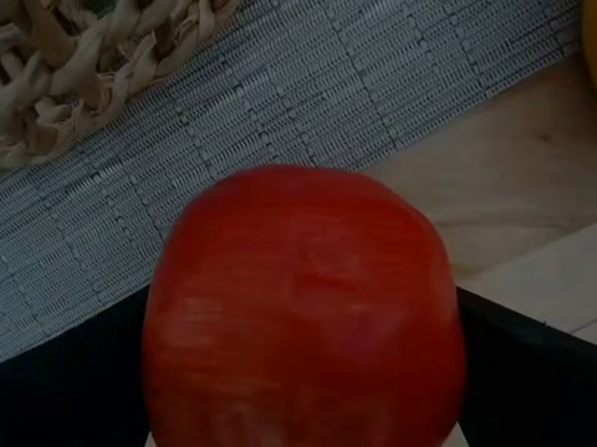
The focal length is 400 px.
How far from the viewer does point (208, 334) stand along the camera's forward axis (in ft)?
0.227

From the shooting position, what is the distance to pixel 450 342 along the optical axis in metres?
0.077

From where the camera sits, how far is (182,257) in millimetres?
75

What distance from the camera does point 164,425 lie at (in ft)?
0.229

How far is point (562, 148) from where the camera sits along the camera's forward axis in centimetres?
13.8

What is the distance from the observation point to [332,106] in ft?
0.436

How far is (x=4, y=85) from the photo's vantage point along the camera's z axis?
71 mm

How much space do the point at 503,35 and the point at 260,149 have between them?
0.278ft

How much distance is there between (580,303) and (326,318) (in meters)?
0.118

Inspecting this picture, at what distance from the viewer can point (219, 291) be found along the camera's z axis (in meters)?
0.071

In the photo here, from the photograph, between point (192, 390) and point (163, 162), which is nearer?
point (192, 390)

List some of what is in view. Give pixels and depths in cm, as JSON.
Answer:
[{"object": "grey mat", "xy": [275, 118], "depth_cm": 13.3}]

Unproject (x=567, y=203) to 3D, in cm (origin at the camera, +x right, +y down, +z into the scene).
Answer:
(8.9, -0.7, 14.0)

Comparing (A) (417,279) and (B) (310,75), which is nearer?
(A) (417,279)

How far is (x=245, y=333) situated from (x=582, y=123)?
132mm

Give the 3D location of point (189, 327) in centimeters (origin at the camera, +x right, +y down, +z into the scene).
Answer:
(-1.9, 1.8, 6.9)
